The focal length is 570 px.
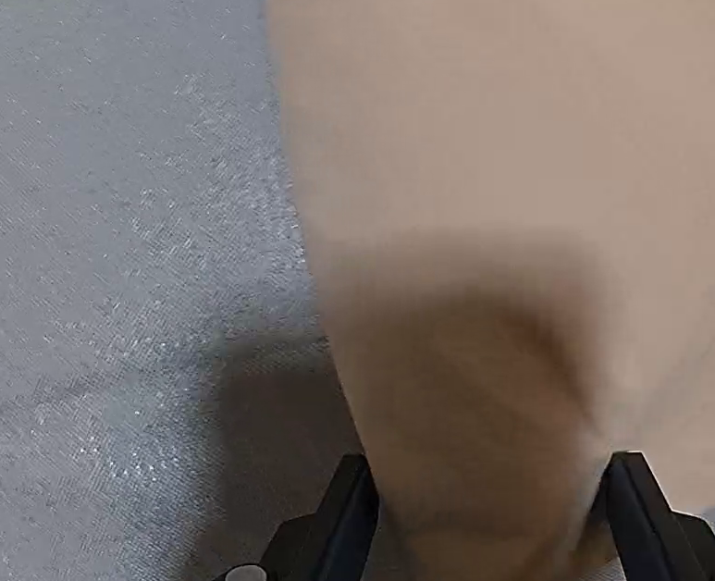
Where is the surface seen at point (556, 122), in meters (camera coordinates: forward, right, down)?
(0.141, 0.052, -0.046)

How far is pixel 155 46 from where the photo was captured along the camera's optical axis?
0.162m

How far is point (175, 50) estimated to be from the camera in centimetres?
16.3

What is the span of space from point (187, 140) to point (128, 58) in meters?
0.039

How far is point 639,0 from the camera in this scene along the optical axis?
0.491 ft

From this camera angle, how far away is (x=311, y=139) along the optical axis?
15.0 cm

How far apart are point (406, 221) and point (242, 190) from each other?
4.8 centimetres

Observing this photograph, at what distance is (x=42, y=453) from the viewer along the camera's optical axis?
0.134 metres

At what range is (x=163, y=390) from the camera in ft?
0.453

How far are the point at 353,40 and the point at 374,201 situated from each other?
0.046m

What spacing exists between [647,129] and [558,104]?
2.9cm

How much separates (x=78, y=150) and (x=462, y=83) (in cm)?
11.0

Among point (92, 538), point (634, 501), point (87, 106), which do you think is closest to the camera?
point (634, 501)

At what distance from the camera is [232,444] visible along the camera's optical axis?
13.8 centimetres

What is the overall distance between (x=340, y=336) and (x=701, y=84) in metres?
0.137

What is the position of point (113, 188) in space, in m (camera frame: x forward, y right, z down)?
(0.147, -0.069, -0.028)

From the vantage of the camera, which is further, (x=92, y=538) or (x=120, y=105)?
(x=120, y=105)

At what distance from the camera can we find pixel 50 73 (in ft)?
0.501

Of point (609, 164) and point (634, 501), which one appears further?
point (609, 164)

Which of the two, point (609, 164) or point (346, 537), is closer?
point (346, 537)

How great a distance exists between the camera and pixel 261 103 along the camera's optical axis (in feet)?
0.531

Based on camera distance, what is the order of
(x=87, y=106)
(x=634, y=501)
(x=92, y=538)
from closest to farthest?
1. (x=634, y=501)
2. (x=92, y=538)
3. (x=87, y=106)

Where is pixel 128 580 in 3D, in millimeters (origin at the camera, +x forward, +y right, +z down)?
(130, -66, 74)
